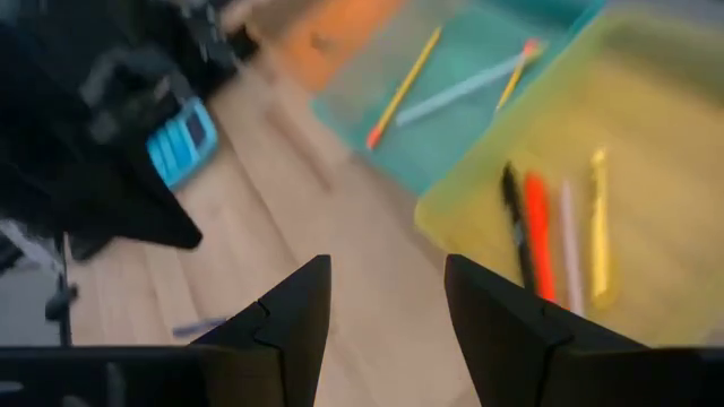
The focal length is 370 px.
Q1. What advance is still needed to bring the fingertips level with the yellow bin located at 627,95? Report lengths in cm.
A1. 26.2 centimetres.

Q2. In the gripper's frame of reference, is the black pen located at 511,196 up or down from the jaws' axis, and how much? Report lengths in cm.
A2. Down: 5.6 centimetres.

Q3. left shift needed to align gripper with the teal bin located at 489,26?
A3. No.

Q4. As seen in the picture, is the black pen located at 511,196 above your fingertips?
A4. Yes.

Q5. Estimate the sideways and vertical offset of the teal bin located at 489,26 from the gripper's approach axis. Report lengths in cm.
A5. Right: 14.5 centimetres, up: 10.3 centimetres.

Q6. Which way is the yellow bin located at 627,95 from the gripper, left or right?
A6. Right.

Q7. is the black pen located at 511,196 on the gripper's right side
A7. Yes.

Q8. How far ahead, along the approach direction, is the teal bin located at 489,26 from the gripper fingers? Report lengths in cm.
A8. 39.9 centimetres.

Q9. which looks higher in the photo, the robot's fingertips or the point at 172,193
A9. The point at 172,193.

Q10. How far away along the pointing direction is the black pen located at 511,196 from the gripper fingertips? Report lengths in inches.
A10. 8.8 inches.

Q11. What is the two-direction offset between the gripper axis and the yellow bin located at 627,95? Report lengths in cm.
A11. Right: 24.0 centimetres, up: 3.2 centimetres.

